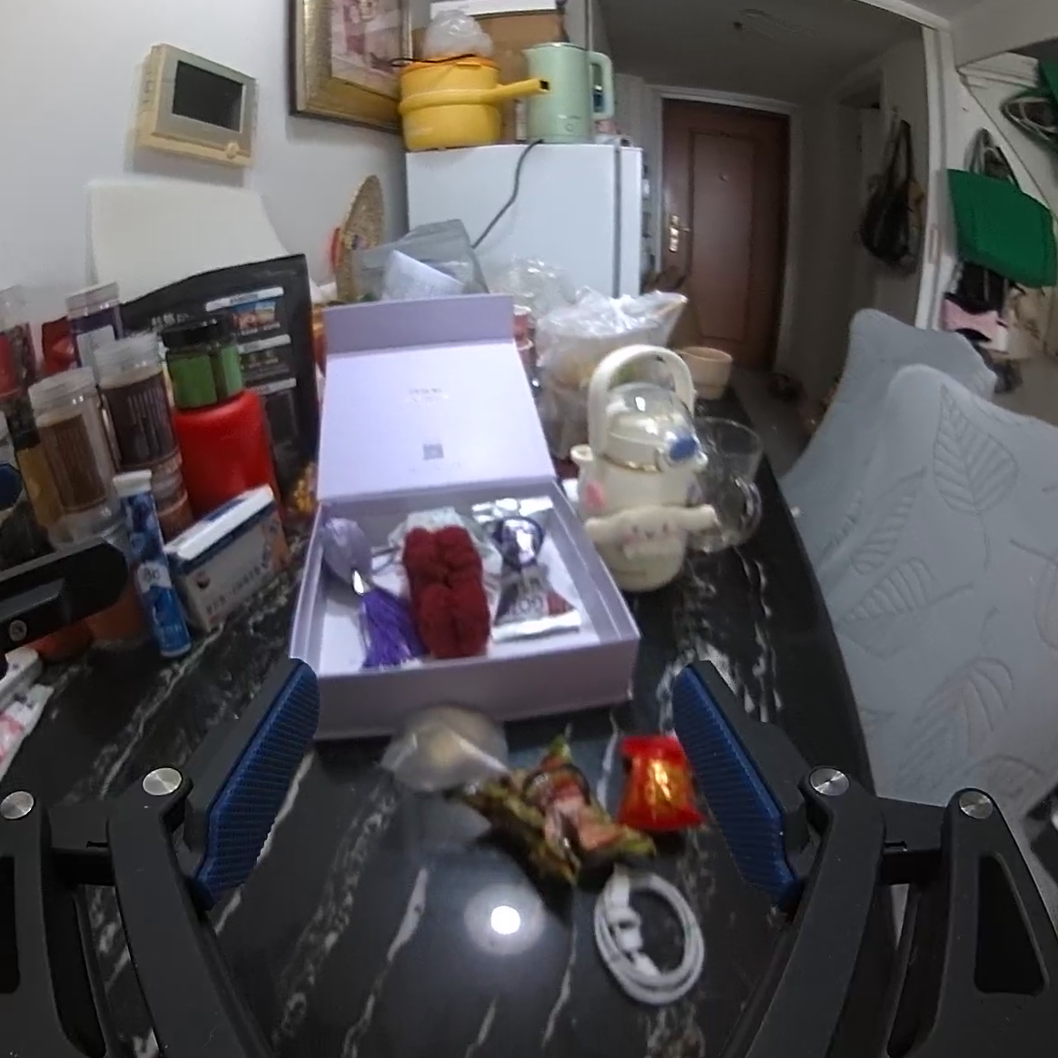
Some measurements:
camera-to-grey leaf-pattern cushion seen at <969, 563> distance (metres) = 0.354
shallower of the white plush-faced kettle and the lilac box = white plush-faced kettle
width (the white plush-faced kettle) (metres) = 0.100
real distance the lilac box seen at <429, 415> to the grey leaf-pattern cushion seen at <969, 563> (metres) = 0.541
